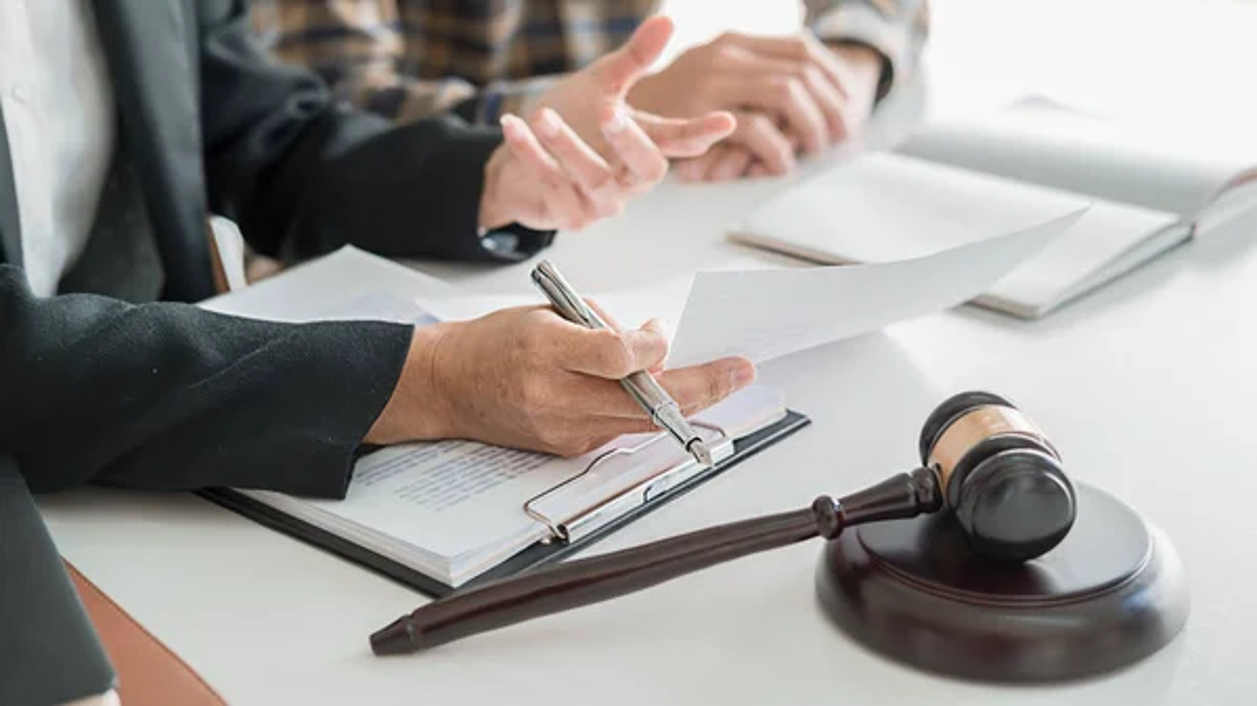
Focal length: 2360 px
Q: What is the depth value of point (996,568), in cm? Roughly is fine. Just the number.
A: 68
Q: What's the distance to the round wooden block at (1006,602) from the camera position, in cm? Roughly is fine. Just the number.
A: 66
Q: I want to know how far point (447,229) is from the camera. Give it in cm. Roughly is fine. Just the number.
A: 99
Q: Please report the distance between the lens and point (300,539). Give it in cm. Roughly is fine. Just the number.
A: 75
